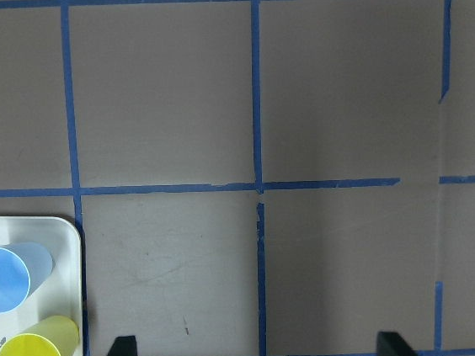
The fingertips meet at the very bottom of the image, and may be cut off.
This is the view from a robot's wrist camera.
Prompt: State the distance between the gripper fingertips and the IKEA cup at (2, 275).
Response: 43.5 cm

